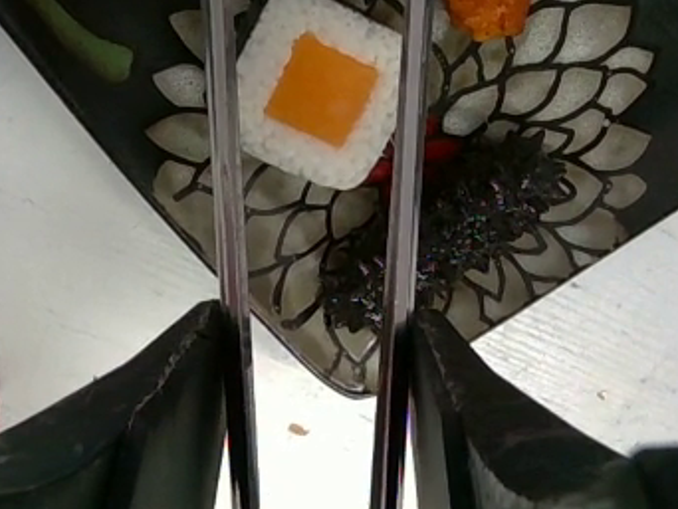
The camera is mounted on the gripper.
Operator: Compare the depth of pixel (476, 155) and pixel (268, 424); which is closer to the camera?
A: pixel (268, 424) B: pixel (476, 155)
Robot: B
Operator: What is the distance between the camera and pixel (613, 163)?
A: 21.7 centimetres B: 46.4 centimetres
Robot: A
Operator: What's the distance from my viewpoint to pixel (14, 397)?
A: 24.0 centimetres B: 11.7 centimetres C: 16.7 centimetres D: 34.3 centimetres
Robot: A
Operator: Need the farther of pixel (476, 12) and pixel (657, 254) from the camera.
A: pixel (657, 254) B: pixel (476, 12)
Robot: A
Operator: Let me know the depth of pixel (663, 284).
A: 40.7 centimetres B: 25.5 centimetres
Robot: B
